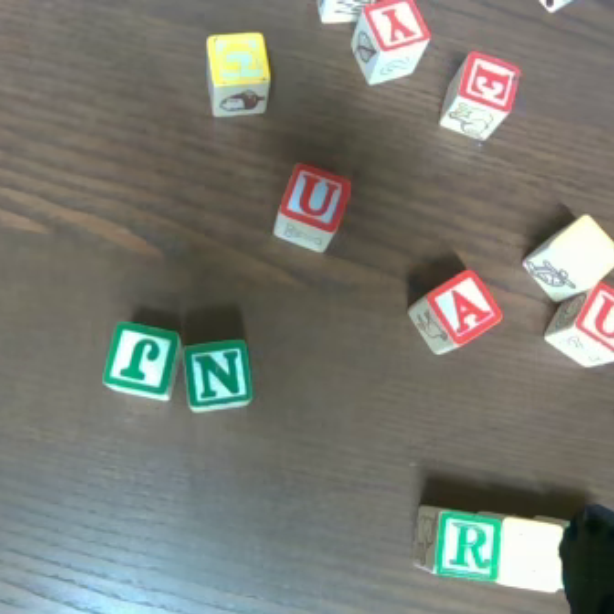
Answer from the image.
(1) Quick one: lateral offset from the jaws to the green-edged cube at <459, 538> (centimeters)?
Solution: 8.8 cm to the right
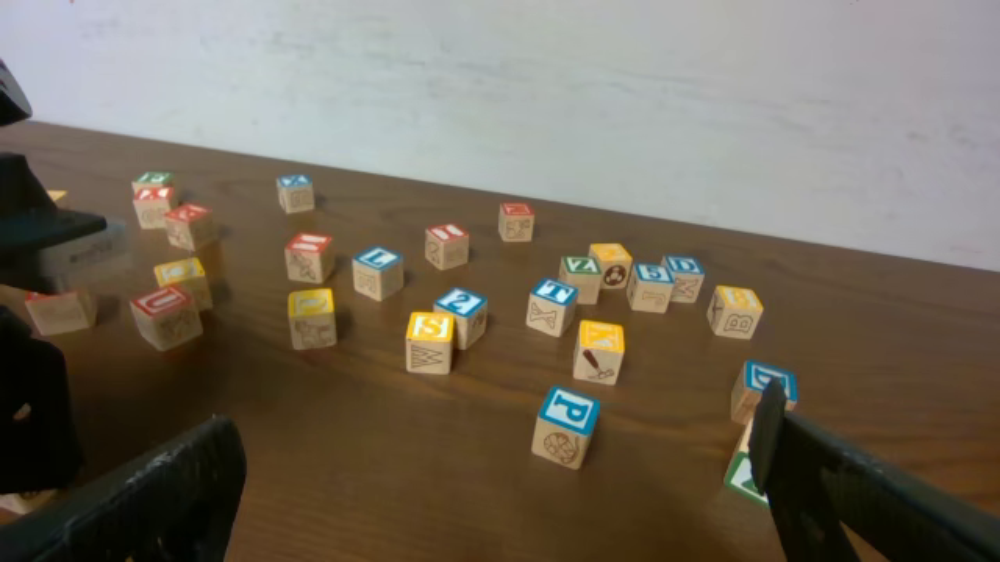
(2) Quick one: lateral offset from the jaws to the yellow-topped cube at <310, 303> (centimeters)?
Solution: 13.1 cm to the left
